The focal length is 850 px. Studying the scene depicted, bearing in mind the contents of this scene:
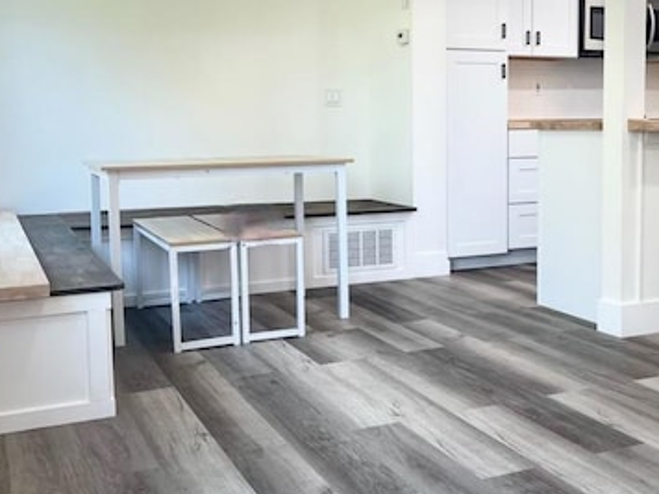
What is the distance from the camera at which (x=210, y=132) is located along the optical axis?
538 centimetres

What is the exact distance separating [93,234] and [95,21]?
1421mm

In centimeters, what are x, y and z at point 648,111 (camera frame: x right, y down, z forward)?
(252, -107, 648)

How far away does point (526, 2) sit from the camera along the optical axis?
18.5 feet

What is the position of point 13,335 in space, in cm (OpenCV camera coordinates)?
(-100, 28, 285)

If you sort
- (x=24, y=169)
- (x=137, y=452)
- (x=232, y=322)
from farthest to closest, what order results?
(x=24, y=169) → (x=232, y=322) → (x=137, y=452)

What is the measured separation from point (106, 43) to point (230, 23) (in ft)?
2.47

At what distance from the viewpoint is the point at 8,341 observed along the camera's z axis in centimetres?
284

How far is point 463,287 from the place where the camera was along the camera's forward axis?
5.02 m

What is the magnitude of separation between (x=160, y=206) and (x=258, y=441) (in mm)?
2858

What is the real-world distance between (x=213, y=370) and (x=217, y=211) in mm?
1825

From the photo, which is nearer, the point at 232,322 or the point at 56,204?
the point at 232,322

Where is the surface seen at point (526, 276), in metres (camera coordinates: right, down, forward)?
(1.25, 0.19, 5.32)

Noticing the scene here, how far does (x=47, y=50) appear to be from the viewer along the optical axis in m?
5.00

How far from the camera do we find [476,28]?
17.5ft

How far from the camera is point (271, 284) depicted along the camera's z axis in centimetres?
509

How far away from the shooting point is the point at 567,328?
3940 millimetres

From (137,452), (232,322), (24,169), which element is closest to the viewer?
(137,452)

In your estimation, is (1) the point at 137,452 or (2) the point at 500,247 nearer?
(1) the point at 137,452

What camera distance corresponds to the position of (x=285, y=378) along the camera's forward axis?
11.0ft

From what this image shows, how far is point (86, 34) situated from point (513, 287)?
2.90 m

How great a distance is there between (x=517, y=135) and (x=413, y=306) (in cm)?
167

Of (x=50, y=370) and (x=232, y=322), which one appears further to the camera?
(x=232, y=322)
